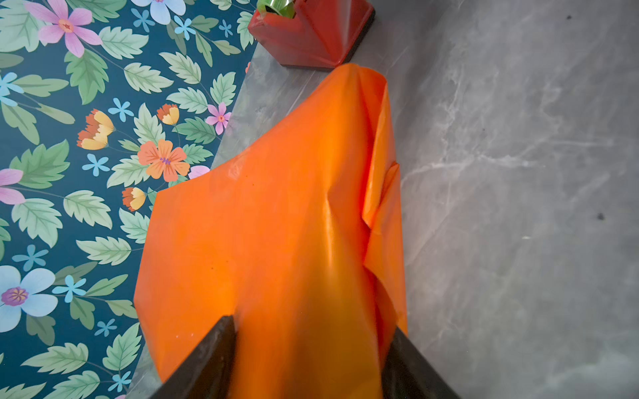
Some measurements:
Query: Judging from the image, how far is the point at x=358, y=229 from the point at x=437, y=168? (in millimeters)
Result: 87 mm
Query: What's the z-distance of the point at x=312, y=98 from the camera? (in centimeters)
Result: 11.1 cm
